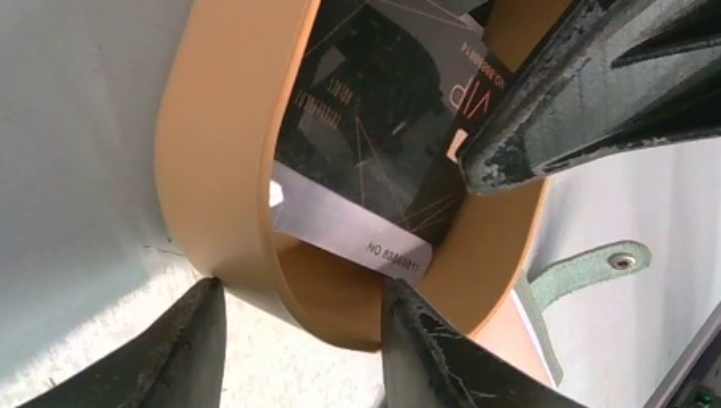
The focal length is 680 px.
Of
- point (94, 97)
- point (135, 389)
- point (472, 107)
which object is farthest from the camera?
point (472, 107)

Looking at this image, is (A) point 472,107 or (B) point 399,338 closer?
(B) point 399,338

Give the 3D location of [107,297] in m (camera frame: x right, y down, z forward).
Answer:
(-0.055, 0.020, 0.145)

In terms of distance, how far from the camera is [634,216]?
371 millimetres

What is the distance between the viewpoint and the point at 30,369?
0.134 metres

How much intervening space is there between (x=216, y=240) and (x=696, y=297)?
448 millimetres

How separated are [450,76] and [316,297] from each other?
68mm

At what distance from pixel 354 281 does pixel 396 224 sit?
19mm

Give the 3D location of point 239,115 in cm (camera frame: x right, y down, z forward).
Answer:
(-2.2, -1.6, 12.0)

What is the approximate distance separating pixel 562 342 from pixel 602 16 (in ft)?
0.804

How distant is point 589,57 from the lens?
117mm

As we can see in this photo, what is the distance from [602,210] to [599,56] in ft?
0.772

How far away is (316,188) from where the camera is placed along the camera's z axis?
0.161 meters

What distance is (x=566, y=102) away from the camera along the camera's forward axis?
124 mm

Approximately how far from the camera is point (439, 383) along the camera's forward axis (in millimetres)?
88

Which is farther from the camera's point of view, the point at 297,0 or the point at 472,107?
the point at 472,107

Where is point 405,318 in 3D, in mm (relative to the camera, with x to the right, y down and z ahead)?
(7, 19, 116)

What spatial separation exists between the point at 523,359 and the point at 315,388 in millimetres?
117

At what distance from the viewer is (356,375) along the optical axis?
0.217 metres

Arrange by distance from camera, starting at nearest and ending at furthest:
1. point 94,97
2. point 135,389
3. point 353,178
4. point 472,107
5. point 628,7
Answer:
1. point 135,389
2. point 628,7
3. point 94,97
4. point 353,178
5. point 472,107

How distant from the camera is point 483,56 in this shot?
0.188 meters

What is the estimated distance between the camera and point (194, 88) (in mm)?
129

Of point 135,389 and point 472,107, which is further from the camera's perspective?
point 472,107
